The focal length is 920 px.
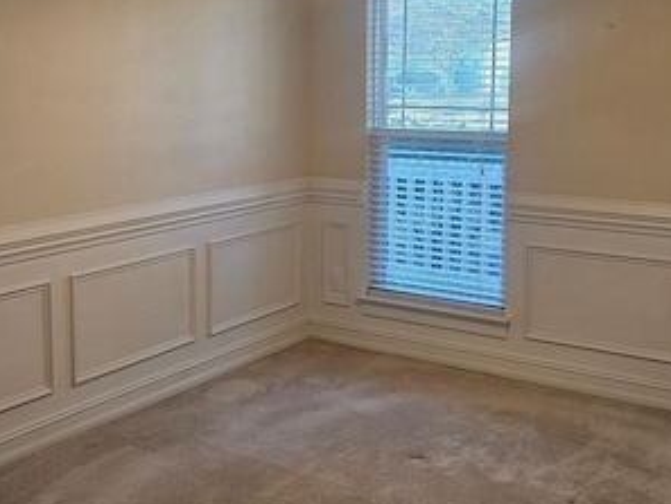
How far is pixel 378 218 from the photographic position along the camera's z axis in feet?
16.5

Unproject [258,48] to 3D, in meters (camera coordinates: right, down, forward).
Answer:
(-0.40, -1.05, 4.66)

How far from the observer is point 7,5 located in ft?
10.9

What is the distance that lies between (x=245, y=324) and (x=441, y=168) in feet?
4.27

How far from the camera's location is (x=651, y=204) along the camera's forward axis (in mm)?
4247

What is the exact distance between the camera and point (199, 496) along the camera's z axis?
11.1ft

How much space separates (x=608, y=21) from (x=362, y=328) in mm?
2060

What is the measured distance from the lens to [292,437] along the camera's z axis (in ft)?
12.8

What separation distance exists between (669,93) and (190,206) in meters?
2.22

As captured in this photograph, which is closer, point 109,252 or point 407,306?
point 109,252

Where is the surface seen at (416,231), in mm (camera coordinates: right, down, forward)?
(425, -115, 4927)

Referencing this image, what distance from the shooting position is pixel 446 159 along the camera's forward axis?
4.76 m

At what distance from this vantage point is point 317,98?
506 centimetres

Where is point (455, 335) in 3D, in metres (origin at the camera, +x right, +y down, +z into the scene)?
(0.61, 0.42, 4.88)

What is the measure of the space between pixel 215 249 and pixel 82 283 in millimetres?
888

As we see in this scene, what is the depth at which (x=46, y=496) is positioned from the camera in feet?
10.9

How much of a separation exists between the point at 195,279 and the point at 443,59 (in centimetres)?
167

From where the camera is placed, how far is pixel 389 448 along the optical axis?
3824 mm

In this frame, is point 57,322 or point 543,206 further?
point 543,206

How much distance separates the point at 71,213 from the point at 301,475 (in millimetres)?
1387

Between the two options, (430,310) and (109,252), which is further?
(430,310)
